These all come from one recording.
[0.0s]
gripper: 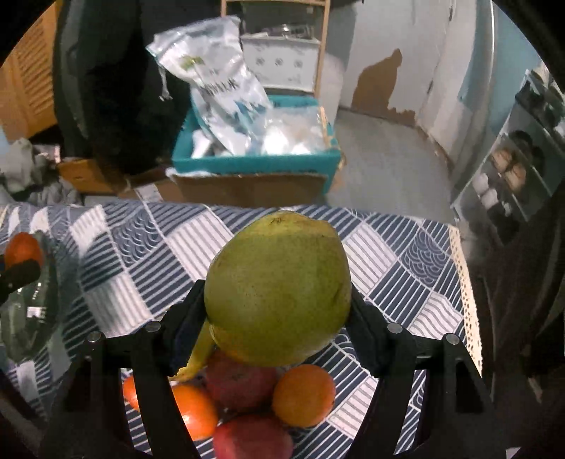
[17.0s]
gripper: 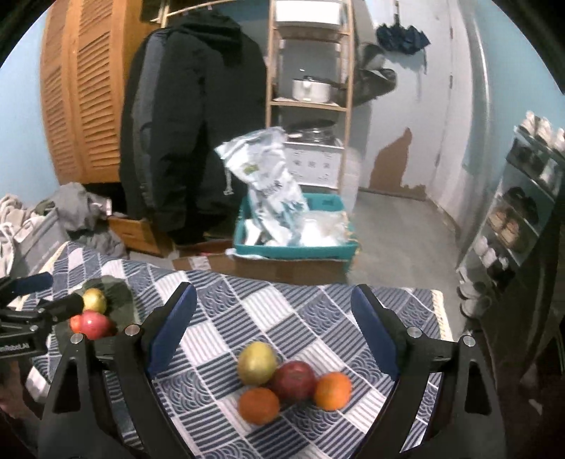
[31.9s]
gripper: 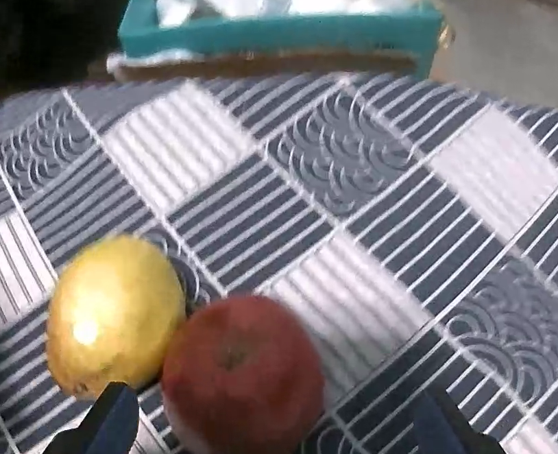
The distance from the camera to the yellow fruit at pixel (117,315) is 15.5 centimetres.
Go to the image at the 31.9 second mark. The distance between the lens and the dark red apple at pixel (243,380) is 14.3 centimetres.
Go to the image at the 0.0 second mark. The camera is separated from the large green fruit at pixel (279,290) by 7.3 centimetres.
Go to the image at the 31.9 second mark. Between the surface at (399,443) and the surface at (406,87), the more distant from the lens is the surface at (406,87).
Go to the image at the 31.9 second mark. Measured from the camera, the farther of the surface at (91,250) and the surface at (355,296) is the surface at (355,296).
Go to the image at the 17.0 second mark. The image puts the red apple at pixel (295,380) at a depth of 25.9 centimetres.
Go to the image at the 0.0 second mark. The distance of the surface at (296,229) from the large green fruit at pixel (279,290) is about 2.3 centimetres.
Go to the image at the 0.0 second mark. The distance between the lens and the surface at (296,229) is 8.2 centimetres.
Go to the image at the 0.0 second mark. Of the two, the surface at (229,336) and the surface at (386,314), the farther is the surface at (386,314).
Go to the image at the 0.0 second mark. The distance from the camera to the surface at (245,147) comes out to 44.9 centimetres.
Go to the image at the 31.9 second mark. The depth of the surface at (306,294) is 22.0 centimetres.
